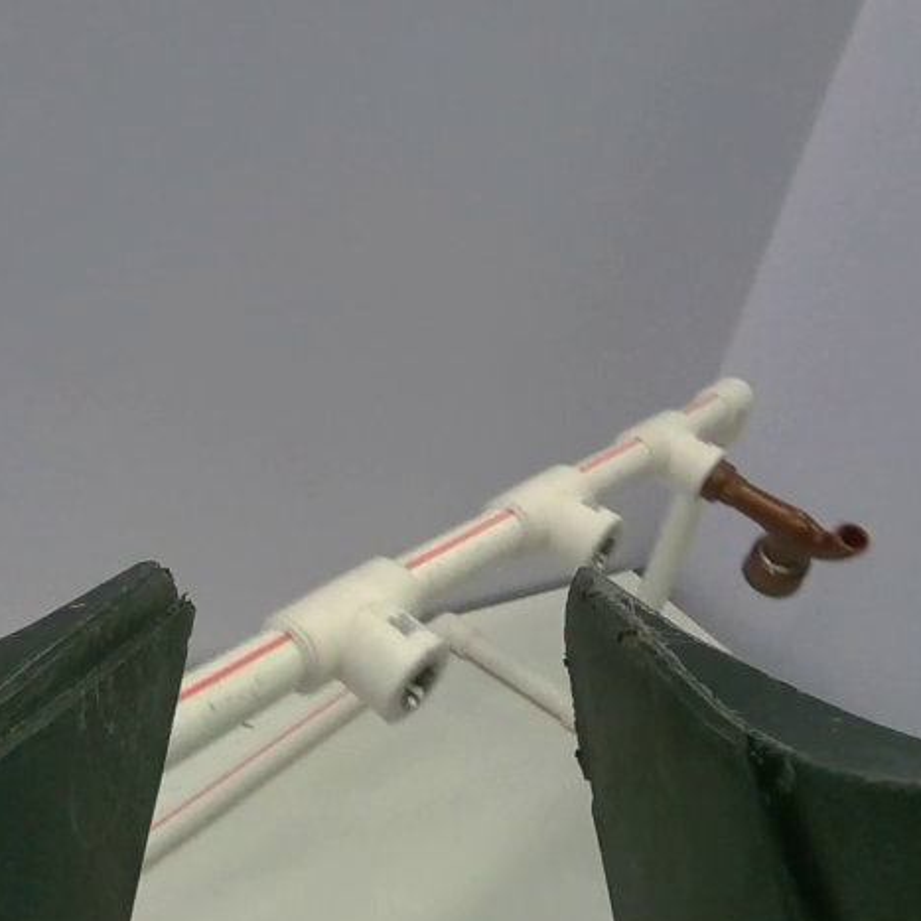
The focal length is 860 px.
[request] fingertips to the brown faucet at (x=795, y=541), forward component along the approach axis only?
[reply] Along the gripper's pointing direction, the brown faucet at (x=795, y=541) lies ahead of the fingertips by 21.5 centimeters.
